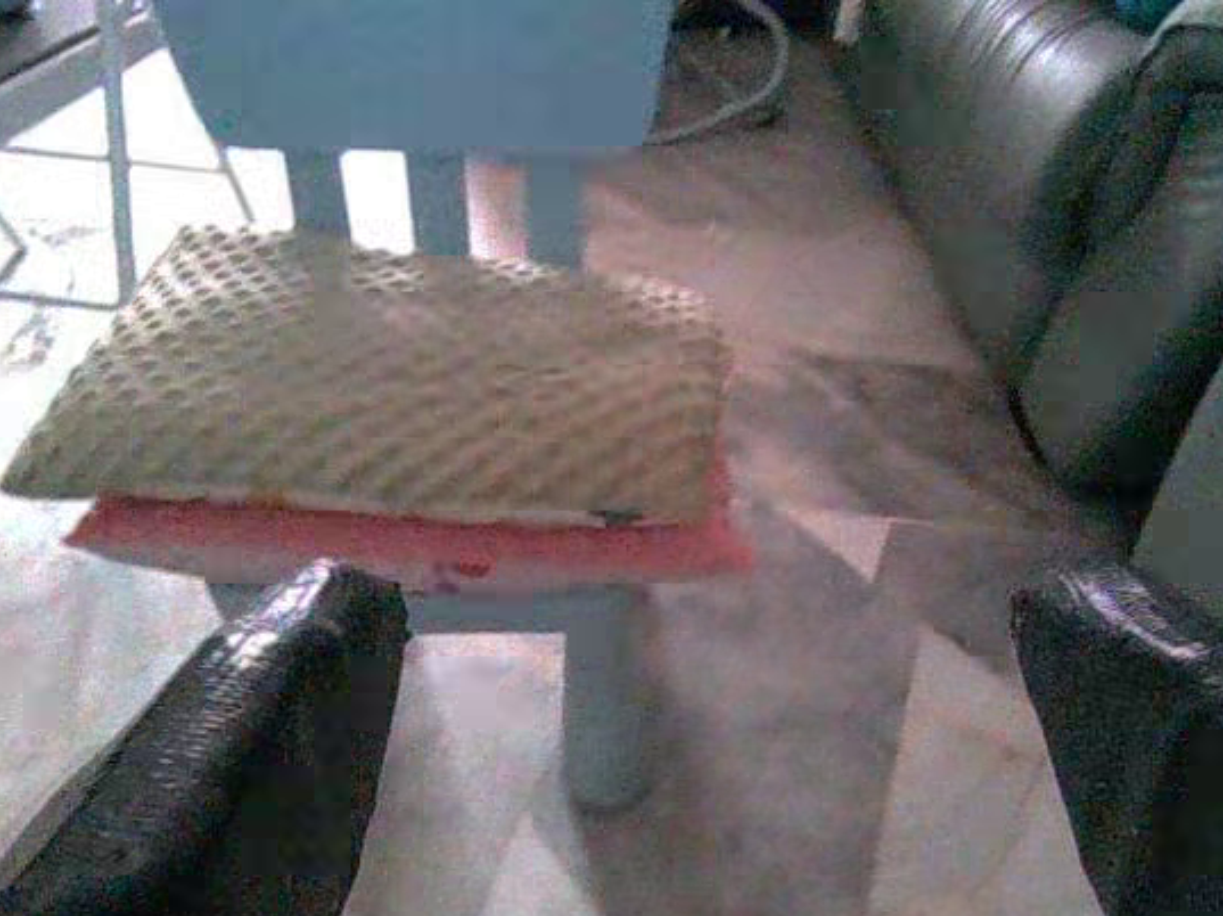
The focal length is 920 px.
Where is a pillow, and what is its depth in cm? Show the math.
Location: (294, 370)
Opposite edges: (85, 360), (719, 396)
Apparent size = sqrt((719 - 85)^2 + (396 - 360)^2) = 635 px
True size ≈ 39.3 cm
Distance from the camera = focal length * true size / apparent size = 920 * 39.3 / 635 = 56.9 cm
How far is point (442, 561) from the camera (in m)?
0.545
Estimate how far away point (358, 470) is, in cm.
52.3
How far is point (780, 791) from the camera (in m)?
0.830
